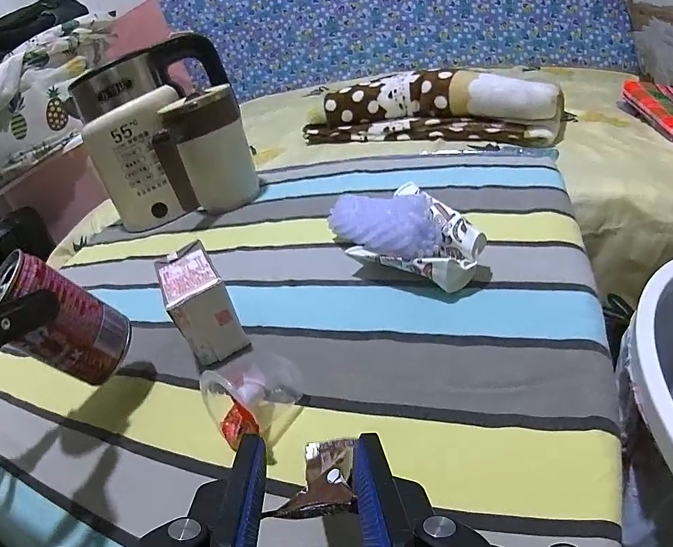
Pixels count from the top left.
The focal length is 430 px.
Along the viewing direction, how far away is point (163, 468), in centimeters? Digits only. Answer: 19.2
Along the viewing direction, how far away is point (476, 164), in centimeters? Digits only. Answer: 42.7
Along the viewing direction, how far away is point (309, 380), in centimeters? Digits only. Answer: 22.6
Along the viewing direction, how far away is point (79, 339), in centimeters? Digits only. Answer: 20.0
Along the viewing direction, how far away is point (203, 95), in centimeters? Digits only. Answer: 43.0
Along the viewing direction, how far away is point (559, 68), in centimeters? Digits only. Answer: 116.8
